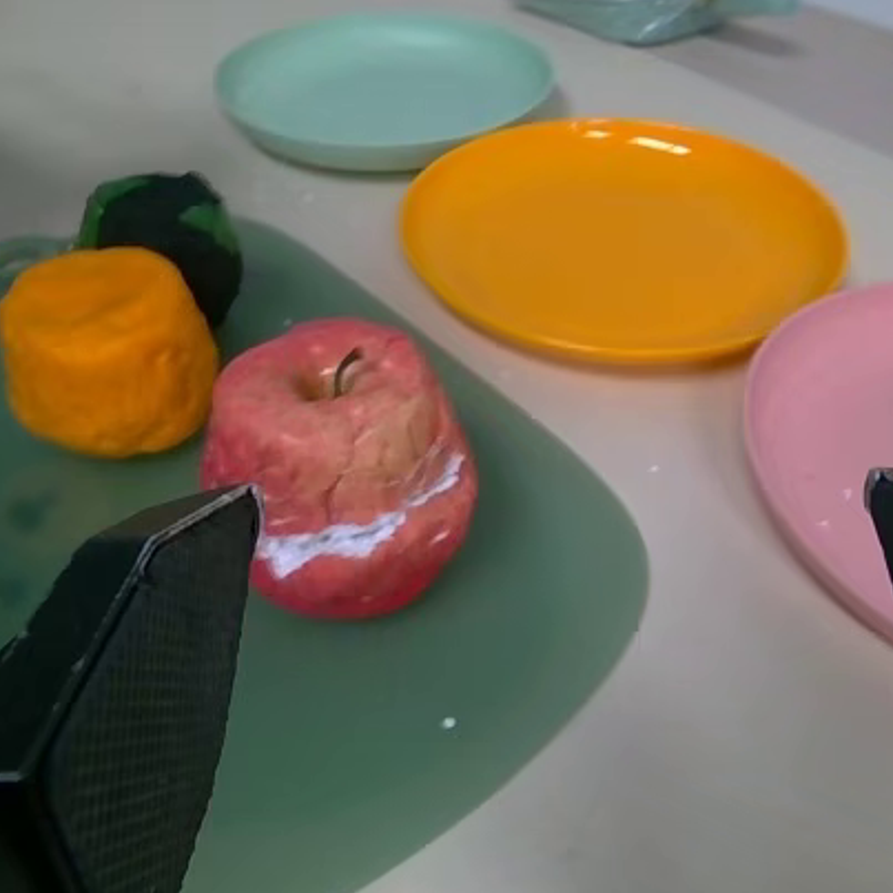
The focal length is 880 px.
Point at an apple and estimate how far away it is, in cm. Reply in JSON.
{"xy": [331, 415], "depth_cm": 21.4}
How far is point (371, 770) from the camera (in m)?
0.222
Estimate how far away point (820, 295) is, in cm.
35.7
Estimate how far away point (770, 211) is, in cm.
40.9
